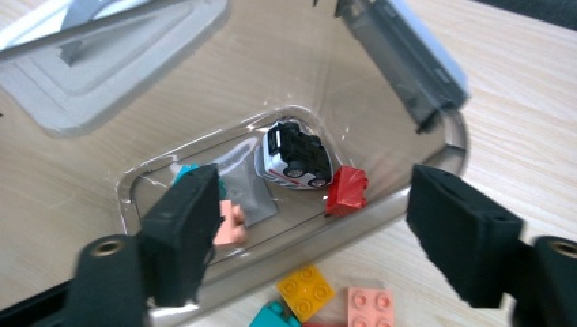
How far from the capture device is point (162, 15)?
17.2 cm

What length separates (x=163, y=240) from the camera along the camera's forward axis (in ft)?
0.203

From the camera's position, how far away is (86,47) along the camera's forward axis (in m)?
0.168

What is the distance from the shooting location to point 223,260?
0.776 feet

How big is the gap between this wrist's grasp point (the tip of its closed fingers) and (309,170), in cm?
11.3

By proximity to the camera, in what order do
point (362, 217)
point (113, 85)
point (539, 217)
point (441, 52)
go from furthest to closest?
1. point (539, 217)
2. point (113, 85)
3. point (441, 52)
4. point (362, 217)

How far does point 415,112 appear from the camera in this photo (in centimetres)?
15.5

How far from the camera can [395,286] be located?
0.230 m

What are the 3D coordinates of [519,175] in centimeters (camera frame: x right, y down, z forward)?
(20.7, 1.1, 26.3)

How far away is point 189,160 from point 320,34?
15.6cm

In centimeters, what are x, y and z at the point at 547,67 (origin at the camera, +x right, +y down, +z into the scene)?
(27.2, -10.0, 30.8)

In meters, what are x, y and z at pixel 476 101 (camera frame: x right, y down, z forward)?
(0.189, -0.061, 0.293)

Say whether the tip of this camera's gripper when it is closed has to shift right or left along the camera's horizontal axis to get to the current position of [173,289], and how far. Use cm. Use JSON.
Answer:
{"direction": "left", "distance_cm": 3.4}

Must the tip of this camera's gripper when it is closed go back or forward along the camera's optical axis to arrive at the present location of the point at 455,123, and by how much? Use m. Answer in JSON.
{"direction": "forward", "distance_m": 0.024}

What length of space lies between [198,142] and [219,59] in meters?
0.088

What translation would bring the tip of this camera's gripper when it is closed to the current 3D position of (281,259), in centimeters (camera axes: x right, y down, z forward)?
(-1.2, 3.1, 0.3)

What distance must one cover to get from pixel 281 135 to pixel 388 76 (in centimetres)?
8.5

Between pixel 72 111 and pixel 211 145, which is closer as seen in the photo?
pixel 72 111

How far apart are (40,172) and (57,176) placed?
0.017 m

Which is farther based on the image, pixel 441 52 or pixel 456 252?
pixel 441 52

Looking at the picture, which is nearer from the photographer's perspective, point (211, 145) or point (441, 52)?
point (441, 52)

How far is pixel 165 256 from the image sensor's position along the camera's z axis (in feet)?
0.205

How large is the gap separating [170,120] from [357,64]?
0.184m

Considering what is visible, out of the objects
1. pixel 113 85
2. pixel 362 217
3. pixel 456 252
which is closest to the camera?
pixel 456 252

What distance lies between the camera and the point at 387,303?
0.681 feet

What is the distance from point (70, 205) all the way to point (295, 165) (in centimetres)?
20.6

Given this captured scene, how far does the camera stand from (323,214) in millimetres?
251
